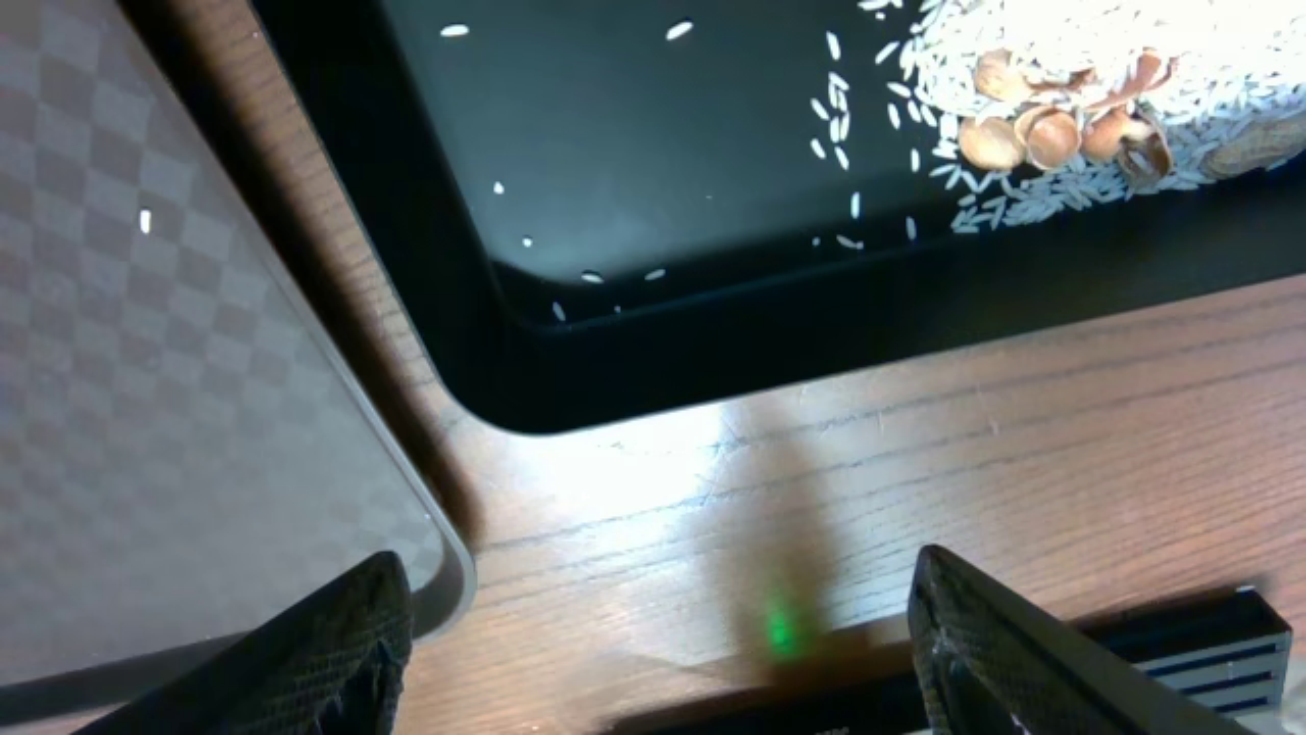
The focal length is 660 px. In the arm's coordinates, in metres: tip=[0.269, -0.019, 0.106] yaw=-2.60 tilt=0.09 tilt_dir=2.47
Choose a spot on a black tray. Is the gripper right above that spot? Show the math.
Black tray: at (623, 123)
Spot straight below the gripper: (636, 285)
Offset right in the image ≈ -0.003 m
Offset up in the image ≈ 0.047 m
Image right, in the arm's axes = (cos(yaw), sin(yaw)) = (cos(-2.60), sin(-2.60)) = (-0.857, -0.516)
Image up, in the arm's axes = (-sin(yaw), cos(yaw)) = (0.516, -0.857)
Move = offset right · image right + offset up · image up = -0.003 · (-0.857, -0.516) + 0.047 · (0.516, -0.857) = (0.027, -0.039) m
Goal = tip + move = (0.269, -0.019) + (0.027, -0.039) = (0.296, -0.058) m
Length of the move = √(0.027² + (-0.039)²) = 0.047 m
Lined up (within 0.02 m)? 0.047 ≥ 0.02, so no
